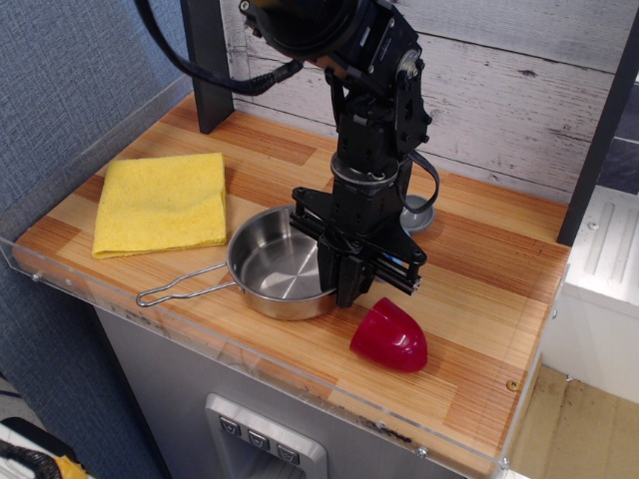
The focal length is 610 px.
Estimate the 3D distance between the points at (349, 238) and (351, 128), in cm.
7.4
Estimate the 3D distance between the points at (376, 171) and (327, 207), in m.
0.062
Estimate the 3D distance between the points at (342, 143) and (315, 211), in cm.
6.2
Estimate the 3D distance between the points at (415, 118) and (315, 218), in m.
0.111
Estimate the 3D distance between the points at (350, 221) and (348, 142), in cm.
5.3
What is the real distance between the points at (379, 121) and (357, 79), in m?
0.051
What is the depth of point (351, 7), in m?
0.237
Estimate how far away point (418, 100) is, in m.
0.329
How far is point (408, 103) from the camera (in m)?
0.320
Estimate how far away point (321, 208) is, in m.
0.396
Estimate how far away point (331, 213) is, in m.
0.381
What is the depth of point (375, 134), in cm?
33.0
